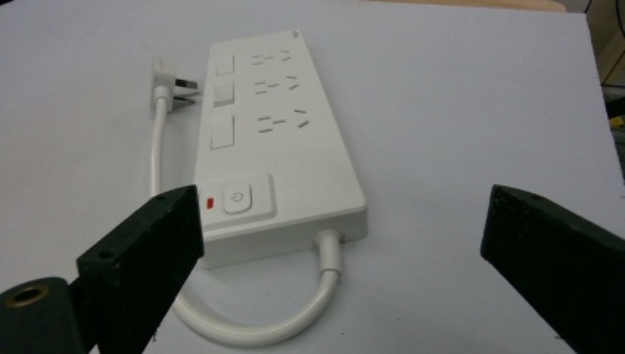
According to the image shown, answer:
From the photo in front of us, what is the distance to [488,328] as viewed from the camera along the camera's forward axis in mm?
132

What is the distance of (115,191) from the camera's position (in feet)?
0.674

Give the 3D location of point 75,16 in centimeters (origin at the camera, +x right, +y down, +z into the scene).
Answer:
(-33.8, -22.9, 45.6)

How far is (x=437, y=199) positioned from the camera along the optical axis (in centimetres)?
18.0

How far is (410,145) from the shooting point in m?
0.212

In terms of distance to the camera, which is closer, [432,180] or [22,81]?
[432,180]

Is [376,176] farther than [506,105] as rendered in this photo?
No

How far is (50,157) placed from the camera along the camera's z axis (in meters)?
0.236

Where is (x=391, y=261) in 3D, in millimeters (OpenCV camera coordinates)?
(39, 42, 157)

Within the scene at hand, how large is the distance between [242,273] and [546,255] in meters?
0.127

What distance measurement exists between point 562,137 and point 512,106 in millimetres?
39

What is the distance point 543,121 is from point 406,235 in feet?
0.448

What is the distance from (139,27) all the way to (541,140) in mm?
450

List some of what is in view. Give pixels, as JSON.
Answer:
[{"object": "cord", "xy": [243, 328]}]

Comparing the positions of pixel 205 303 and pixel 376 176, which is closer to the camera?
pixel 205 303

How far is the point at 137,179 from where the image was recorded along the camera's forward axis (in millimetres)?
211

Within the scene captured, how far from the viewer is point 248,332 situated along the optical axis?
0.443ft

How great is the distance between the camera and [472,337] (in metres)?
0.130
